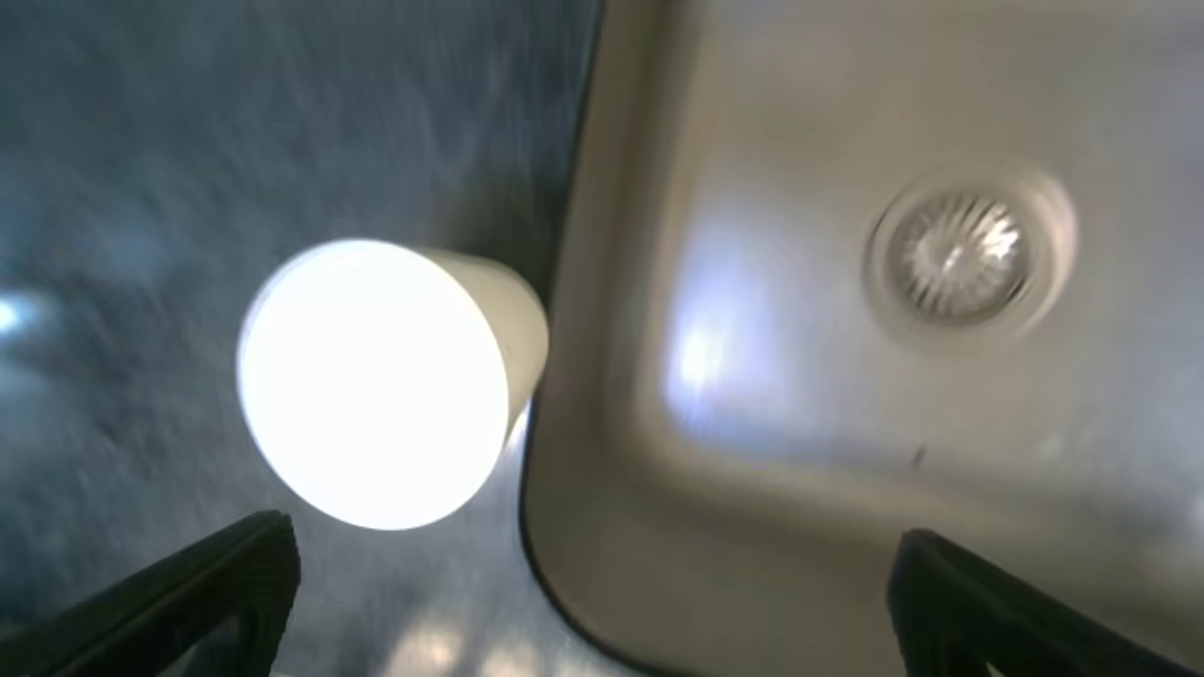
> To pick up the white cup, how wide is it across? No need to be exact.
Around 77 millimetres
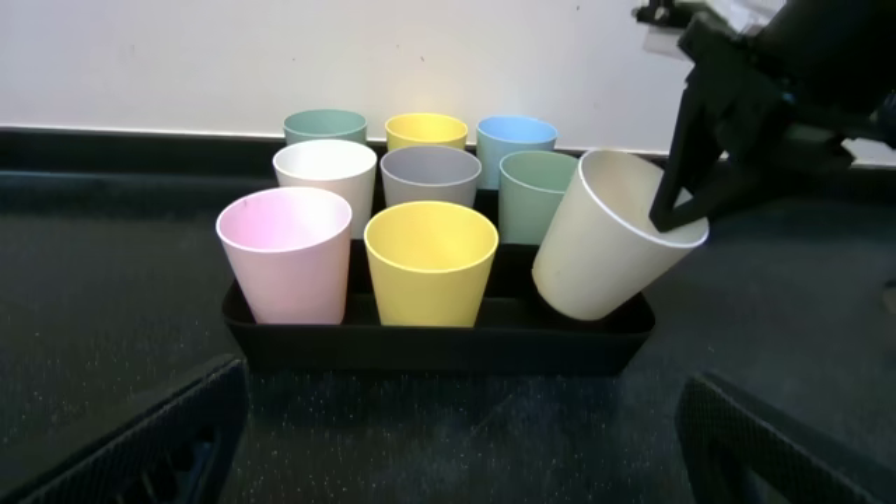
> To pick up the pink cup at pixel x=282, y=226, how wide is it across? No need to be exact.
Around 64 millimetres
